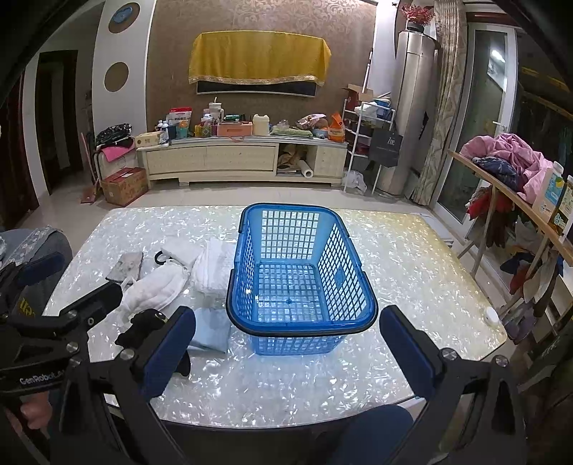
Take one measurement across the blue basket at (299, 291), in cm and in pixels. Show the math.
Real span ~ 18.3 cm
Edge pixels: (229, 279), (367, 279)
Span in the image = 367 - 229 = 138 px
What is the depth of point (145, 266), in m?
0.422
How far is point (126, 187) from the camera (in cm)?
132.6
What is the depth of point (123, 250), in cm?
44.6
